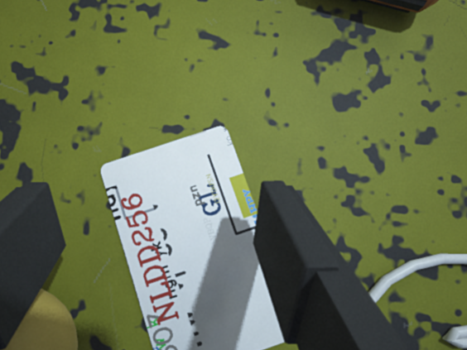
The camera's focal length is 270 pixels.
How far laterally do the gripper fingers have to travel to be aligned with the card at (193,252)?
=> Right by 0.011 m.
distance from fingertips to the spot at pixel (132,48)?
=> 0.076 m.
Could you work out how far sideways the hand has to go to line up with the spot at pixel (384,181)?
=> Right by 0.088 m.
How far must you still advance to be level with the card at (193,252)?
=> 0.006 m.
